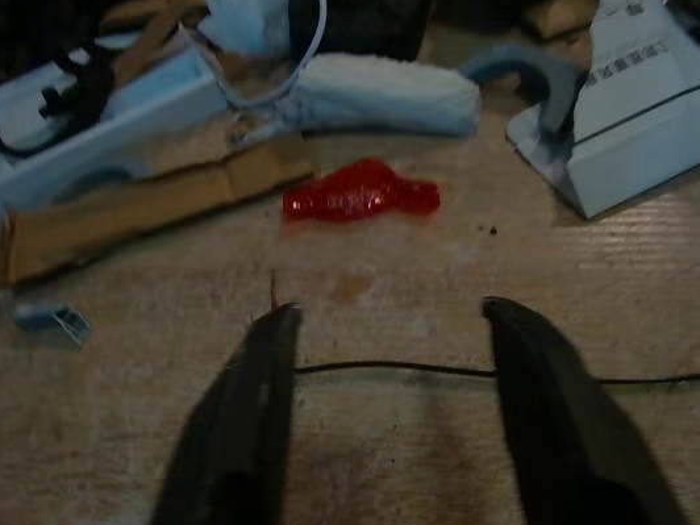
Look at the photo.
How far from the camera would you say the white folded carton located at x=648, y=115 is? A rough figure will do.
18 cm

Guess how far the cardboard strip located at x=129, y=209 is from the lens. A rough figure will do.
22 cm

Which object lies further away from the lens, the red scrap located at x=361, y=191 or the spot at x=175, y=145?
the spot at x=175, y=145

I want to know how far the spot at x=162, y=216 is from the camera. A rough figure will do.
22 cm

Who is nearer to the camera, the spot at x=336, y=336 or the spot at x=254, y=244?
the spot at x=336, y=336

